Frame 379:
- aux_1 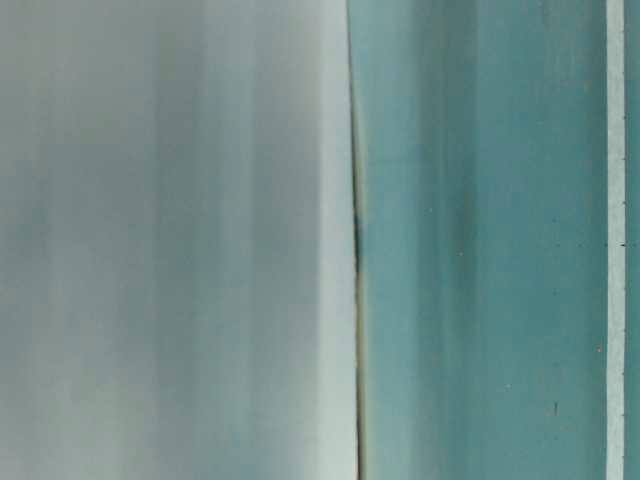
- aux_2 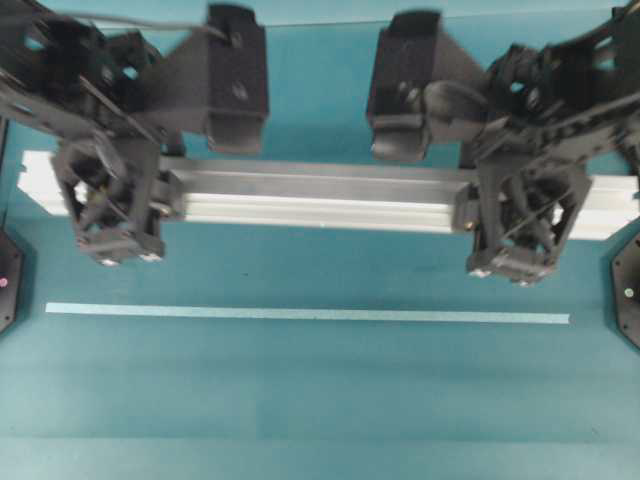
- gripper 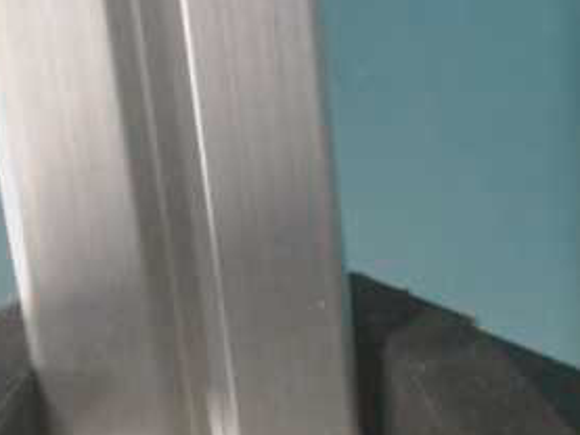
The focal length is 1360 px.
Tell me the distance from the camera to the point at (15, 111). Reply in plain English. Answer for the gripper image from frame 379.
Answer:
4.4 inches or so.
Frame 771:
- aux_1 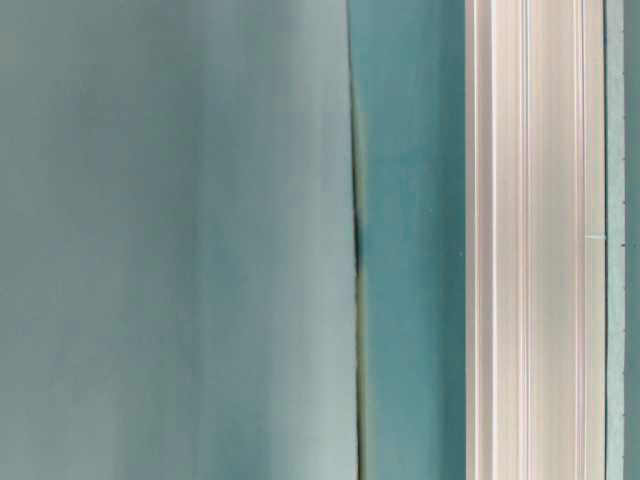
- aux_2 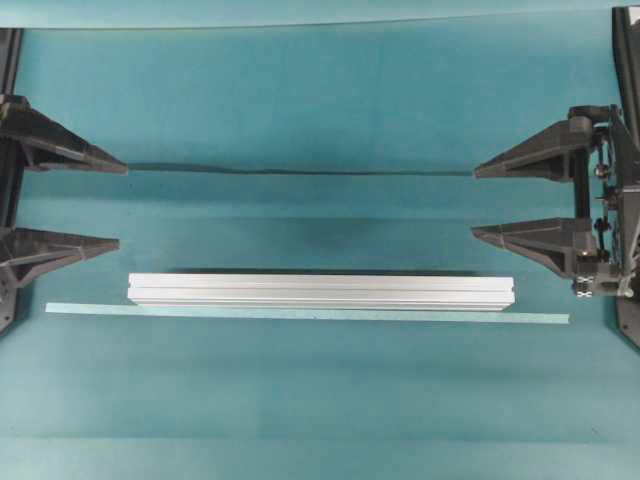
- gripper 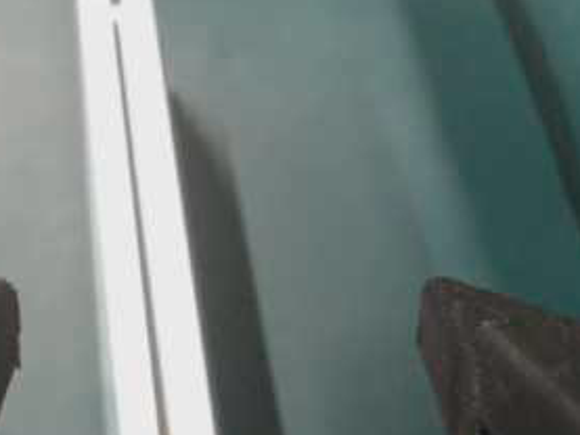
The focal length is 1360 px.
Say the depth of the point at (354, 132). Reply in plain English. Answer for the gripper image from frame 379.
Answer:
18.6 inches or so.
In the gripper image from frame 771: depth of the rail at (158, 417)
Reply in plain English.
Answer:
Close to 17.3 inches.
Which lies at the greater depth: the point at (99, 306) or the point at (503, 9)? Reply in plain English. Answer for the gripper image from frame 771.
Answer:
My answer is the point at (503, 9).
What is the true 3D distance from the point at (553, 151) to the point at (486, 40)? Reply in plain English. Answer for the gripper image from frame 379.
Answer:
I'd say 1.8 inches.
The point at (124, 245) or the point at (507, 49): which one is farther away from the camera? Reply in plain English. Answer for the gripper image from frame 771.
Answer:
The more distant is the point at (507, 49).
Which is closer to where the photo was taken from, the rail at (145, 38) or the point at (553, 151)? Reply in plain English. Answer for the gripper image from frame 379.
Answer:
The rail at (145, 38) is closer to the camera.
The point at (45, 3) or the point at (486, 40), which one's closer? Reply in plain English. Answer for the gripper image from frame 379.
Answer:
That would be the point at (45, 3).
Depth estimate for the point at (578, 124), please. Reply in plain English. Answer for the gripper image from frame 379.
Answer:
18.6 inches, roughly.
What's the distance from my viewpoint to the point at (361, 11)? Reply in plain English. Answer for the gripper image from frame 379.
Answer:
Roughly 18.2 inches.
